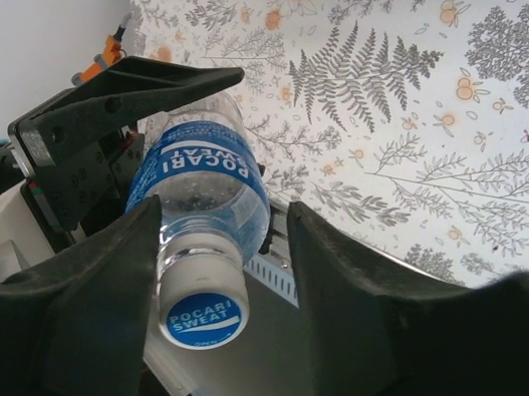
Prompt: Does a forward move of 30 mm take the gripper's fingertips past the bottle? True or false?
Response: True.

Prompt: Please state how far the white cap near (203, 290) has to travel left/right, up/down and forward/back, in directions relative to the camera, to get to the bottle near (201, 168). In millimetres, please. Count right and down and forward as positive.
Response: (-3, -36, +36)

